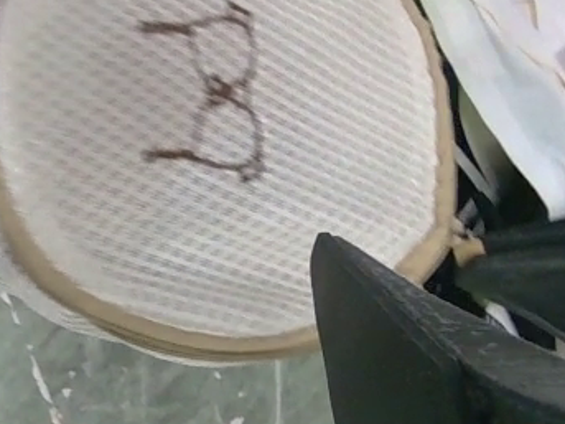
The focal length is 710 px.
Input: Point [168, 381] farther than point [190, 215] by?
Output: Approx. 15.6 cm.
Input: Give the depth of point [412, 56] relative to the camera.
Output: Approx. 25.2 cm.
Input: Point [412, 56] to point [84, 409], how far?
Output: Approx. 21.9 cm.
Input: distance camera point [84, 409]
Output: Approx. 33.6 cm.
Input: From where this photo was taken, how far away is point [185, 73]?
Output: Approx. 20.4 cm.
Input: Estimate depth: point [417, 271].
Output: Approx. 24.0 cm.
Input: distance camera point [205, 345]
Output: Approx. 20.4 cm.
